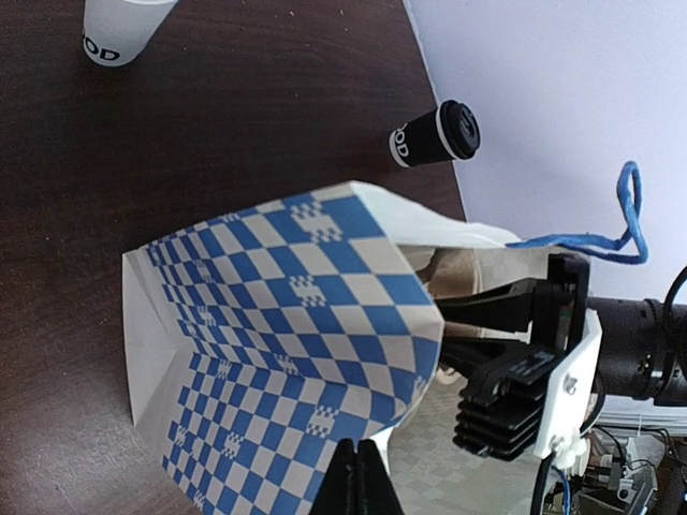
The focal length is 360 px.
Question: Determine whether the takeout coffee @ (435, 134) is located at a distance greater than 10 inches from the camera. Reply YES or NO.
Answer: YES

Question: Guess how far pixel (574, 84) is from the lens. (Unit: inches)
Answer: 19.9 inches

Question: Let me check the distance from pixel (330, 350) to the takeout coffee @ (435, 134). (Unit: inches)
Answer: 15.7 inches

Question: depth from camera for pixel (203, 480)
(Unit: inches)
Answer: 6.7 inches

